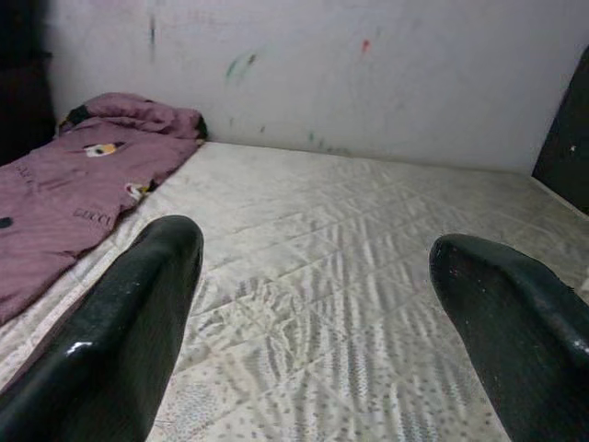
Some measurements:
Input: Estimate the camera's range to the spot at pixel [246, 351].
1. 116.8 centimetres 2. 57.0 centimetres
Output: 2
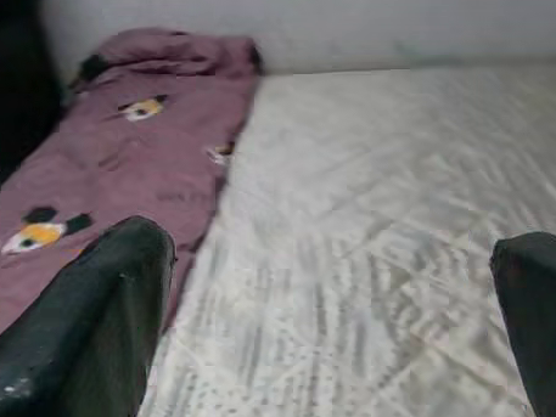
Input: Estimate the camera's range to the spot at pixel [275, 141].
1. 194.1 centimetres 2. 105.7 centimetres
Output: 2
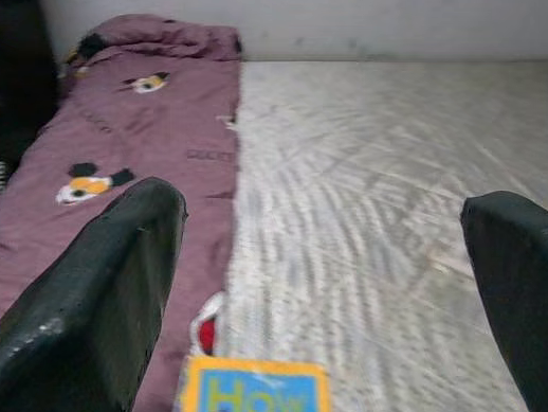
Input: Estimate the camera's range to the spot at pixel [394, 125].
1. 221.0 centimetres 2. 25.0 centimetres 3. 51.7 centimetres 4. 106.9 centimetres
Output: 4
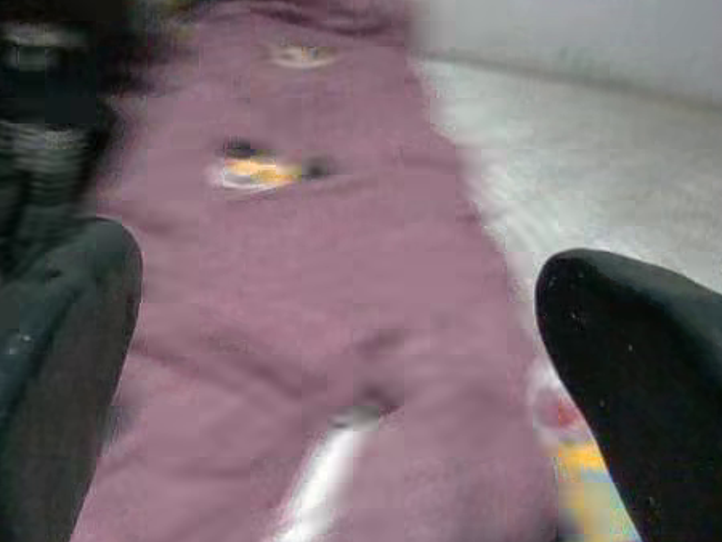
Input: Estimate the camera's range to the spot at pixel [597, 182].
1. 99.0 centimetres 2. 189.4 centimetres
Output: 1
